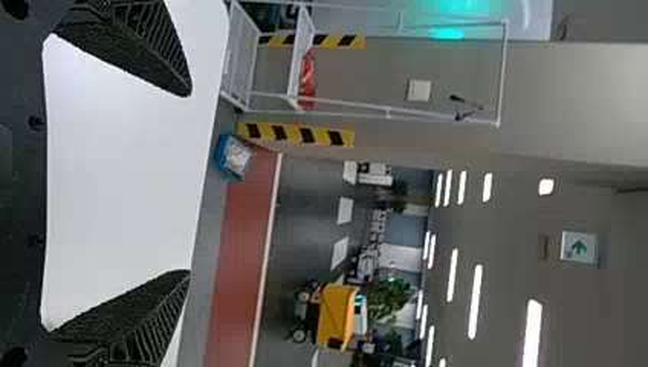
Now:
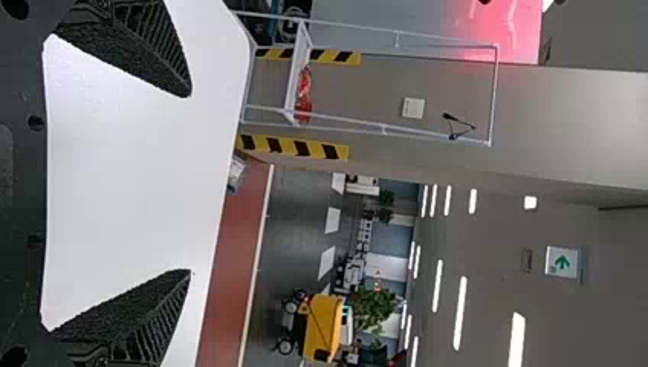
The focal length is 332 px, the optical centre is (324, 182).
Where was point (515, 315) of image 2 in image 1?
[532, 303]
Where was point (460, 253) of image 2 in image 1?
[475, 241]
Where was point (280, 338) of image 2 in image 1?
[293, 327]
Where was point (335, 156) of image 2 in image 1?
[340, 142]
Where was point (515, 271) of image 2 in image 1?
[531, 258]
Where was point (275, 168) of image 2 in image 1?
[284, 157]
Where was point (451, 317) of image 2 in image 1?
[466, 305]
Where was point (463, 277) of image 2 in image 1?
[478, 265]
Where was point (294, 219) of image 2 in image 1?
[304, 209]
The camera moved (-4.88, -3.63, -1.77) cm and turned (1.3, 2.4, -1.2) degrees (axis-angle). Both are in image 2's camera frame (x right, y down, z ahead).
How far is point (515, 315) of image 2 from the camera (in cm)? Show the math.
Same point in image 1: (532, 303)
Lens distortion: small
With the camera's turn undone = (532, 303) rotated by (-1.3, -2.4, 1.2) degrees = (512, 313)
Disparity in x = 512 - 515 = -3 px, too small to triangulate
Estimated depth ≈ 362.2 cm
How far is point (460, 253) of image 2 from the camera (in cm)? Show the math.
Same point in image 1: (475, 241)
Lens distortion: small
With the camera's turn undone = (475, 241) rotated by (-1.3, -2.4, 1.2) degrees = (458, 251)
Disparity in x = 458 - 460 = -2 px, too small to triangulate
Estimated depth ≈ 647.2 cm
